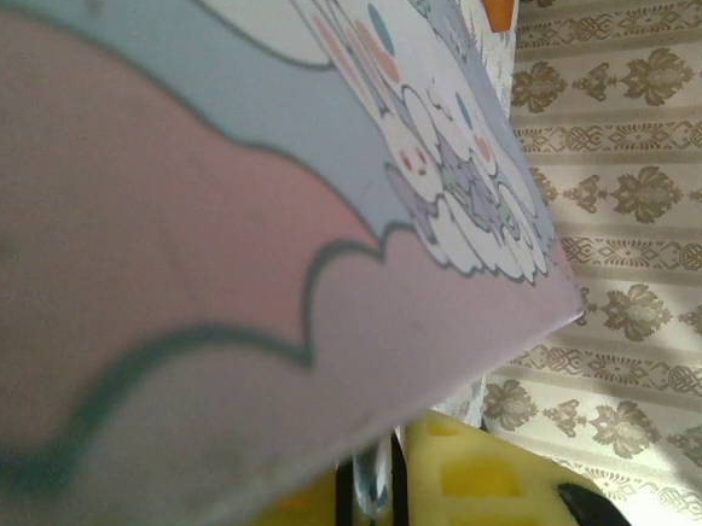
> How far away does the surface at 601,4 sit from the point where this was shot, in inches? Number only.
22.7
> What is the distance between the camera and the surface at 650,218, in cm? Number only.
54.3
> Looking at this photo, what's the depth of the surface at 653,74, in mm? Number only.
546
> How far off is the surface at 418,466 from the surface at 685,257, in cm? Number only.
58.8
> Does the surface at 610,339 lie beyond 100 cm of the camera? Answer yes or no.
no
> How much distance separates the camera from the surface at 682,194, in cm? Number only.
52.8
